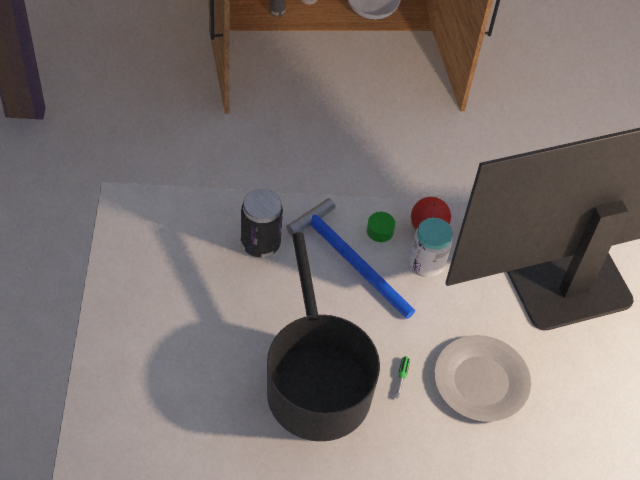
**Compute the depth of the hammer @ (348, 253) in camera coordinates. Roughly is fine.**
2.2 m

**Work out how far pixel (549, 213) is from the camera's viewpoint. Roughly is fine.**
2.0 m

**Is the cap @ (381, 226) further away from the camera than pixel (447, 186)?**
no

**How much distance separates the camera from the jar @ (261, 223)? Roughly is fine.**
2.2 m

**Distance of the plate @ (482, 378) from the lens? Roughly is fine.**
2.1 m

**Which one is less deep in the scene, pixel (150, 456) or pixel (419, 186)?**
pixel (150, 456)

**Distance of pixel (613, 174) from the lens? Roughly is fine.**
2.0 m

